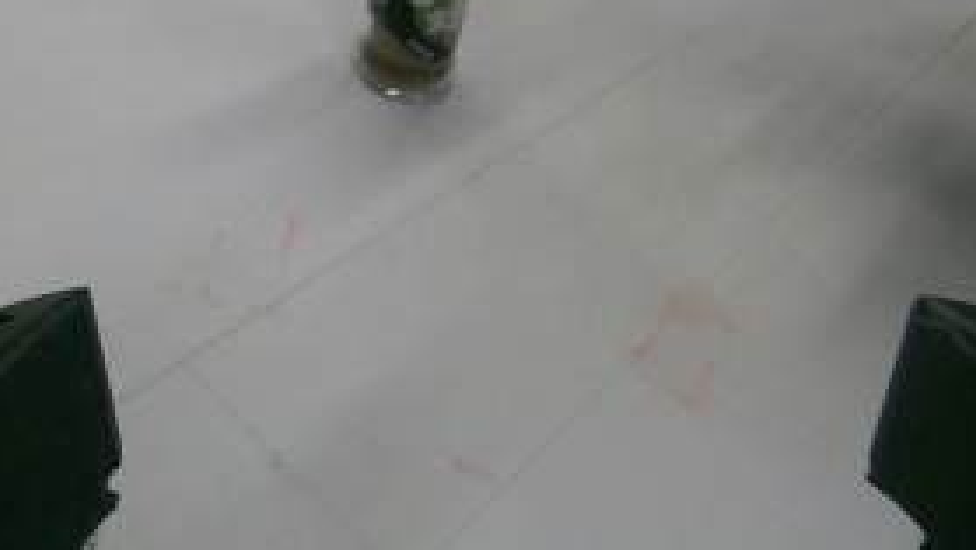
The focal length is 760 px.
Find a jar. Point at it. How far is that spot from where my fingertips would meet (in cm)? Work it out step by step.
Where the fingertips would meet: at (481, 356), depth ≈ 10.8 cm
Jar: at (414, 29), depth ≈ 28.3 cm
Ahead = object depth - fingertip depth = 28.3 - 10.8 = 17.5 cm
Right of the fingertips ≈ -1.7 cm
Down from the fingertips ≈ -13.0 cm
Total distance = √(ahead² + right² + down²) = √(17.5² + (-1.7)² + (-13.0)²) = 21.9 cm
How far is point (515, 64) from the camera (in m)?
0.333
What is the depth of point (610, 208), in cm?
29.8
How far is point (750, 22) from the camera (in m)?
0.396
